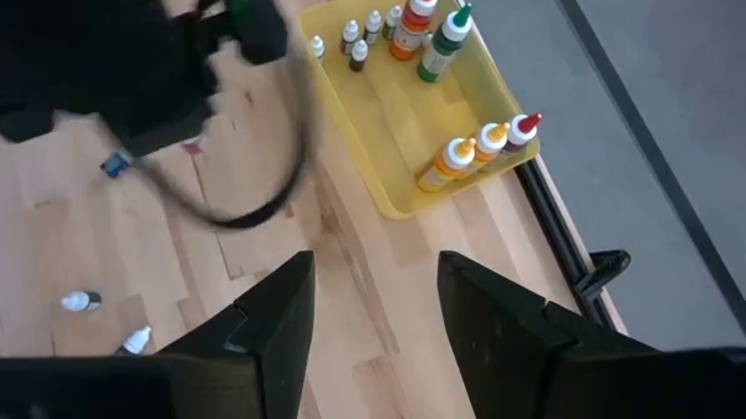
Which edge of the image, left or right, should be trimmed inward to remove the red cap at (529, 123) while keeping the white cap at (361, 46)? right
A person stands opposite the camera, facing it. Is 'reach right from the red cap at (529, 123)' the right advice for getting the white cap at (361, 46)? yes
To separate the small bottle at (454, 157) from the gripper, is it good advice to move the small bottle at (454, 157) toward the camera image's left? no
